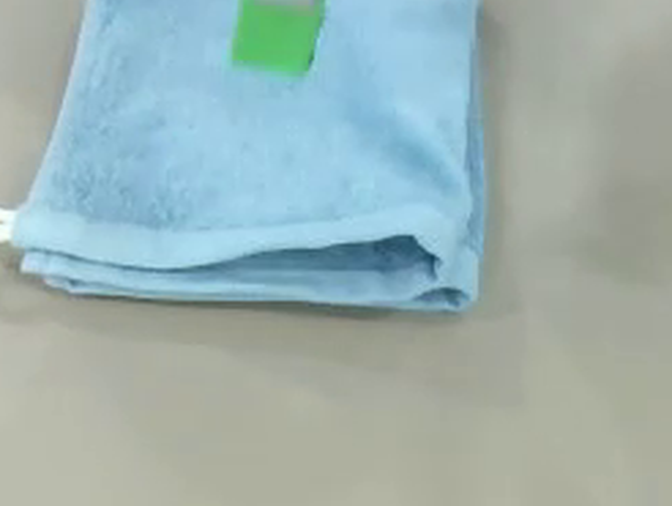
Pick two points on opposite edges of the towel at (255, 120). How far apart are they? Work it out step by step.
Physical span: about 17.7 cm
Endpoints: (60, 112), (481, 130)
Span in pixels = sqrt((481 - 60)^2 + (130 - 112)^2) = 421 px
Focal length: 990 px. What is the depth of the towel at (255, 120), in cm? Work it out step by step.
Distance from the camera = focal length * physical span / span in pixels = 990 * 17.7 / 421 = 41.6 cm
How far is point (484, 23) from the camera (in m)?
0.434
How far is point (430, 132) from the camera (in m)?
0.393
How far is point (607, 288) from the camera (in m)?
0.381
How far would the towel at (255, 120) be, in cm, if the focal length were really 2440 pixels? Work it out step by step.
Distance from the camera = focal length * physical span / span in pixels = 2440 * 17.7 / 421 = 102.6 cm
